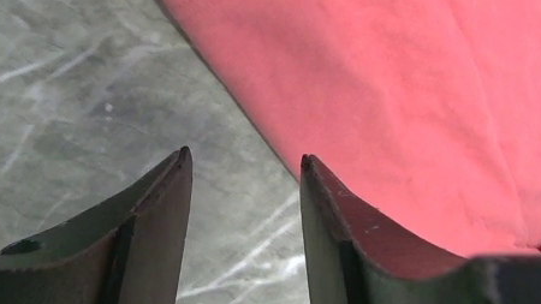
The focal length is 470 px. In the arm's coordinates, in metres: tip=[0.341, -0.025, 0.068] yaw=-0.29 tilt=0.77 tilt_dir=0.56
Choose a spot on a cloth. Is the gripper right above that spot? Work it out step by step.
Cloth: at (416, 5)
Spot straight below the gripper: (175, 111)
Gap right in the picture: about 0.133 m
Gap up in the picture: about 0.036 m
Picture right, in the arm's axes = (cos(yaw), sin(yaw)) = (cos(-0.29), sin(-0.29)) = (0.958, -0.286)
Picture up, in the arm's axes = (-sin(yaw), cos(yaw)) = (0.286, 0.958)
Move = gap right * picture right + gap up * picture up = 0.133 * (0.958, -0.286) + 0.036 * (0.286, 0.958) = (0.138, -0.004) m
New position = tip + move = (0.341, -0.025) + (0.138, -0.004) = (0.479, -0.029) m
Distance to move = sqrt(0.138^2 + (-0.004)^2) = 0.138 m
Lined up (within 0.02 m)? 0.138 >= 0.02, so no
